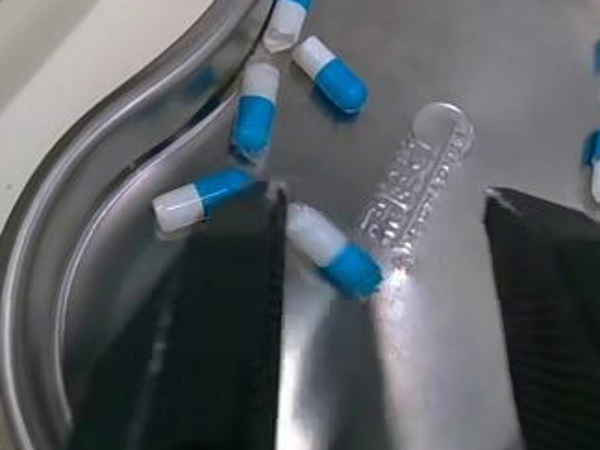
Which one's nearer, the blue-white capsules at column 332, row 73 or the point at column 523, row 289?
The point at column 523, row 289
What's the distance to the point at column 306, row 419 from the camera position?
About 0.14 meters
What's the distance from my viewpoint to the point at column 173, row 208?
About 0.14 meters
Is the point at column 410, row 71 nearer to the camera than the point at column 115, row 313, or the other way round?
The point at column 115, row 313
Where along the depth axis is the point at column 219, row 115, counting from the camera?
About 0.15 meters
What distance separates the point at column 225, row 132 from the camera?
About 0.15 meters
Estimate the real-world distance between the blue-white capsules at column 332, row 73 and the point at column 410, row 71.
About 0.02 meters
